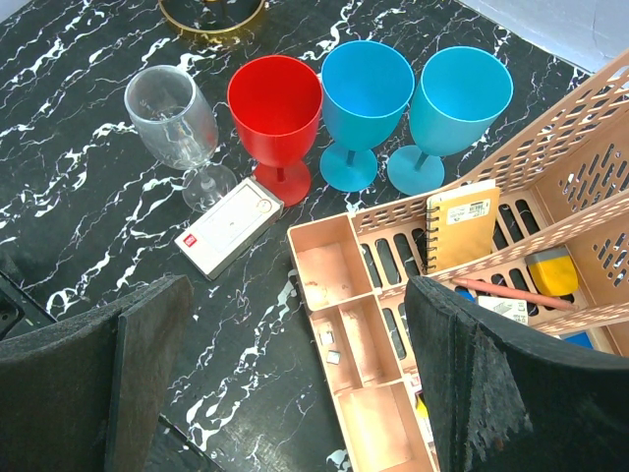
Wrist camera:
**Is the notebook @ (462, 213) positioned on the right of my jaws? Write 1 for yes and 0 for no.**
1

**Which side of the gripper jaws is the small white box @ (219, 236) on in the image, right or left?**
left

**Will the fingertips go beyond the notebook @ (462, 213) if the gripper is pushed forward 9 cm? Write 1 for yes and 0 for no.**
0

